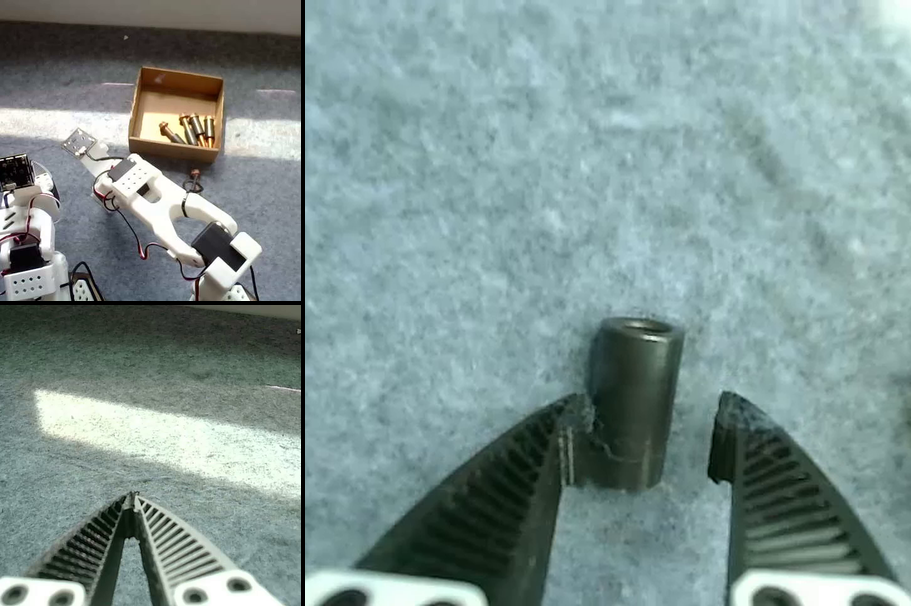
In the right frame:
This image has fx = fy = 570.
The picture puts the dark sleeve @ (634, 399) at a depth of eleven centimetres.
Depth-wise, of point (656, 259) and point (488, 510), the nearer is point (488, 510).
Point (835, 191) lies at roughly twelve centimetres from the camera.
The camera is separated from point (836, 279) by thirteen centimetres.
